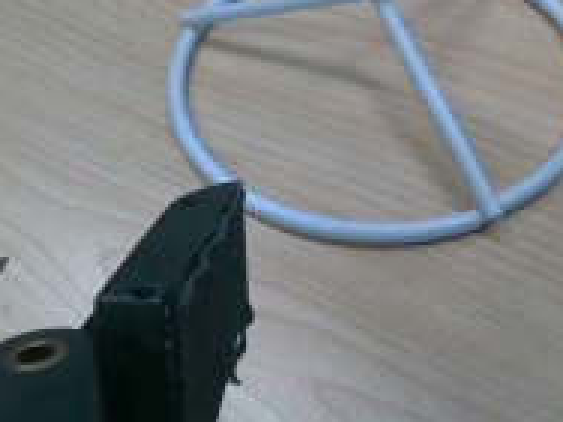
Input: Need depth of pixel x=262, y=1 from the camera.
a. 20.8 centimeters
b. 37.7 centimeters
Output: a
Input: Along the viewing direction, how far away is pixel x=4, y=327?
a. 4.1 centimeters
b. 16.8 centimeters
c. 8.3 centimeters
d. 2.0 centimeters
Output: b
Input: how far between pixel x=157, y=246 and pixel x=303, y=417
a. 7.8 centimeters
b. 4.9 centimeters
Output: a
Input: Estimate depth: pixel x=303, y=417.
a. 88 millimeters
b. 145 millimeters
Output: b
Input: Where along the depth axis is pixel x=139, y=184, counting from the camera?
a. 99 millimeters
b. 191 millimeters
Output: b
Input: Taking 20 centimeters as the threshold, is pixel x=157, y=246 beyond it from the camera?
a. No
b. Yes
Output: a
